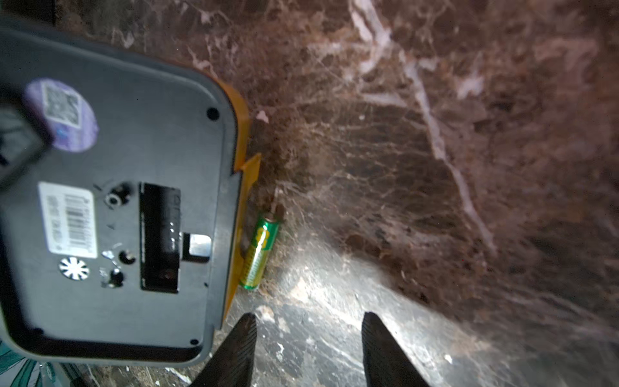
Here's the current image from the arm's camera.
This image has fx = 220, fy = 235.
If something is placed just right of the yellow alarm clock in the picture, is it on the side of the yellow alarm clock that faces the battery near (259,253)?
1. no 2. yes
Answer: 2
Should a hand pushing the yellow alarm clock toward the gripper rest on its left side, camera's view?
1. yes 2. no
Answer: 1
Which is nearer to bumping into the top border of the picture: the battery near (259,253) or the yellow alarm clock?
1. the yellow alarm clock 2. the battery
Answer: 1
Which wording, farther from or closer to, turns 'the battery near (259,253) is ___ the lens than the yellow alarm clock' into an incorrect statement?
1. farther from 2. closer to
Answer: 2
